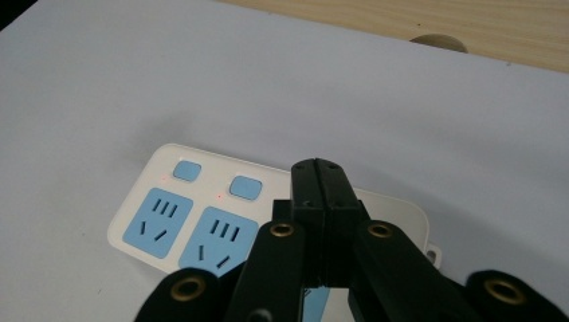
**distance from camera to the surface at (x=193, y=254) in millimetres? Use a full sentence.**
The image puts the surface at (x=193, y=254) at a depth of 147 mm.

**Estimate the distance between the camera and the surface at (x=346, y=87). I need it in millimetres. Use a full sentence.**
The estimated depth of the surface at (x=346, y=87) from the camera is 207 mm.

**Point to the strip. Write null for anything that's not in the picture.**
(x=201, y=207)

